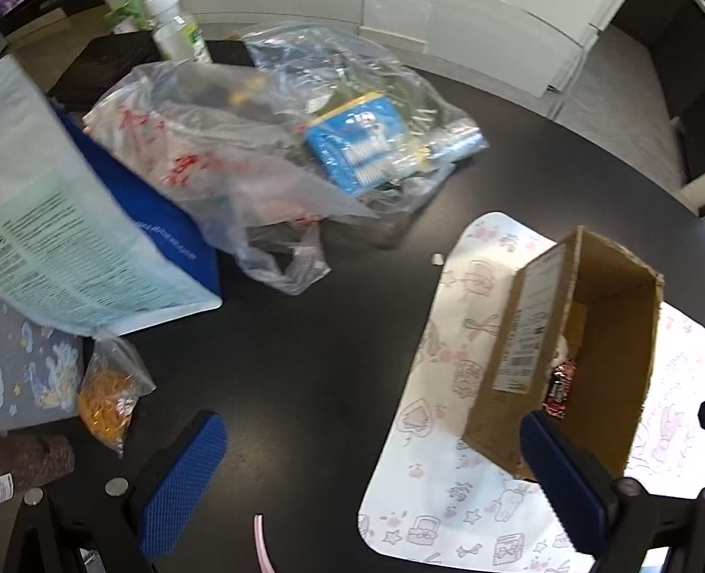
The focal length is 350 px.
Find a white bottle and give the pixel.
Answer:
(172, 20)

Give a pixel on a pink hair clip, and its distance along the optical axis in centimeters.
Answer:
(262, 552), 28.6 centimeters

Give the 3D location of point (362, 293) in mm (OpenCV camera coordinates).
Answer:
(10, 7, 356)

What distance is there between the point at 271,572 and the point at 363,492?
149 millimetres

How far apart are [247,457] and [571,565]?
17.00 inches

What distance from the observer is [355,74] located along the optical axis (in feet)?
1.234

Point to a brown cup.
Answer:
(12,468)

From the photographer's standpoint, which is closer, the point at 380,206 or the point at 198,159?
the point at 198,159

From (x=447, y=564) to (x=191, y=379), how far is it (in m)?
0.351

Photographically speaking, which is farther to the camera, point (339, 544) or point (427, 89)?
point (427, 89)

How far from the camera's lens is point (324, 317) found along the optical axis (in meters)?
0.351

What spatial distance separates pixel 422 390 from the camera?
33.1 centimetres

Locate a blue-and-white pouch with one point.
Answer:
(52, 209)

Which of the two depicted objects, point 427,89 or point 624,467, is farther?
point 427,89

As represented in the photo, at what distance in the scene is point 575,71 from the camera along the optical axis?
1220mm

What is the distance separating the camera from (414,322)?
0.348m

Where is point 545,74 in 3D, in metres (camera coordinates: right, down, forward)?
(0.837, -0.974, 1.176)

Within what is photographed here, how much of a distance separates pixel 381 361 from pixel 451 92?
37.3 centimetres

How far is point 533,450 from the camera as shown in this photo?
9.2 centimetres

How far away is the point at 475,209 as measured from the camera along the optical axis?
37.7cm

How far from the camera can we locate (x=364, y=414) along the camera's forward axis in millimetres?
327
